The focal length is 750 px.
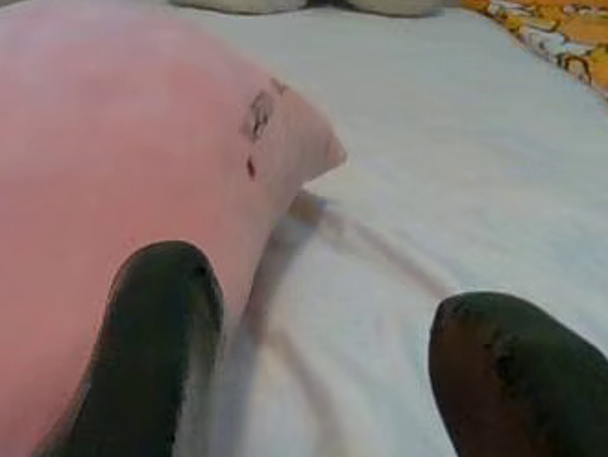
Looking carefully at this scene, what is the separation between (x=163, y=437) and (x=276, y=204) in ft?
1.139

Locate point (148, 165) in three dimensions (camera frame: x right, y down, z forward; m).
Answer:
(-0.068, -0.027, 0.324)

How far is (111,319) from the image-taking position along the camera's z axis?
0.276 ft

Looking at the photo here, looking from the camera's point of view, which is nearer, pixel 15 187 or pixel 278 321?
pixel 15 187

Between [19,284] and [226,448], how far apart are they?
0.141 meters

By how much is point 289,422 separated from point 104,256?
5.45 inches

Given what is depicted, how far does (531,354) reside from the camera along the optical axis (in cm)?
7.9

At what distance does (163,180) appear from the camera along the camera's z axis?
0.324m

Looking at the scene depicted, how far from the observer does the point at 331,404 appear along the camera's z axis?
14.92 inches

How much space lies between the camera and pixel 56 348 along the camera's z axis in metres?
0.249

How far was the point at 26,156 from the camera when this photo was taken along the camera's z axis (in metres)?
0.301

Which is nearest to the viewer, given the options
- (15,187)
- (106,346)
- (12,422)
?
(106,346)

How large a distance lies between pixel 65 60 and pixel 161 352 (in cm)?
32.5

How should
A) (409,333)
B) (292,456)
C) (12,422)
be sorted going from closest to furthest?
1. (12,422)
2. (292,456)
3. (409,333)

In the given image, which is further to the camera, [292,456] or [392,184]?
[392,184]

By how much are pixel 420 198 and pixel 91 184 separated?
0.355m

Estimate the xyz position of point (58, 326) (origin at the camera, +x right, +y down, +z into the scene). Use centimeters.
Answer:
(-8.5, 3.4, 25.4)

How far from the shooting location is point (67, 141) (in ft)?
1.034

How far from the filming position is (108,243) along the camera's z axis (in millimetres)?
285

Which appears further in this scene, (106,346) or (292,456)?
(292,456)

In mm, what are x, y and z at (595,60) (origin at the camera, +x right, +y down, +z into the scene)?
(391, -225, 1037)

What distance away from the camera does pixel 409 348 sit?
0.422m

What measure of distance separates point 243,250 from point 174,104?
0.263ft
